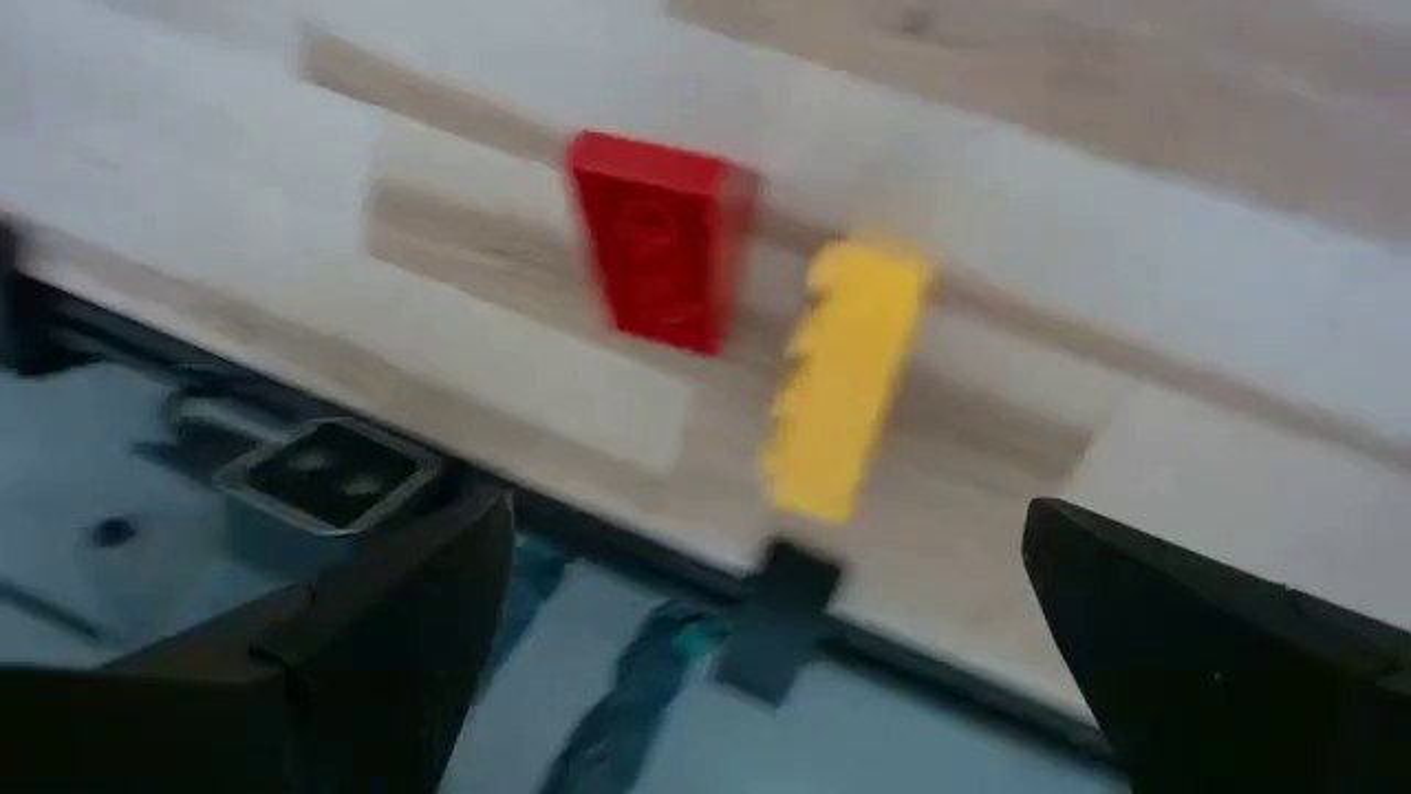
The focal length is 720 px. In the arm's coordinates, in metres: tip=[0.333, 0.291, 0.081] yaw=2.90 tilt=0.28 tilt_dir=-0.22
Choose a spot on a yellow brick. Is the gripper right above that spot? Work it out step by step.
Yellow brick: pixel (849, 378)
Going straight down, the gripper lands at: (824, 395)
Offset right in the image: about 0.005 m
Offset up in the image: about 0.004 m
Image right, in the arm's axes = (cos(yaw), sin(yaw)) = (cos(2.90), sin(2.90)) = (-0.971, 0.239)
Image up, in the arm's axes = (-sin(yaw), cos(yaw)) = (-0.239, -0.971)
Move = offset right * image right + offset up * image up = 0.005 * (-0.971, 0.239) + 0.004 * (-0.239, -0.971) = (-0.006, -0.003) m
Target = tip + move = (0.333, 0.291) + (-0.006, -0.003) = (0.327, 0.288) m
Distance to move = sqrt((-0.006)^2 + (-0.003)^2) = 0.007 m
Lined up (within 0.02 m)? 0.007 < 0.02, so yes
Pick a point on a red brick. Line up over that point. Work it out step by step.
Red brick: pixel (658, 239)
Going straight down, the gripper lands at: (824, 395)
Offset right in the image: about -0.036 m
Offset up in the image: about 0.034 m
Image right, in the arm's axes = (cos(yaw), sin(yaw)) = (cos(2.90), sin(2.90)) = (-0.971, 0.239)
Image up, in the arm's axes = (-sin(yaw), cos(yaw)) = (-0.239, -0.971)
Move = offset right * image right + offset up * image up = -0.036 * (-0.971, 0.239) + 0.034 * (-0.239, -0.971) = (0.027, -0.042) m
Target = tip + move = (0.333, 0.291) + (0.027, -0.042) = (0.360, 0.249) m
Distance to move = sqrt(0.027^2 + (-0.042)^2) = 0.050 m
Lined up before the move (within 0.02 m)? 0.050 >= 0.02, so no
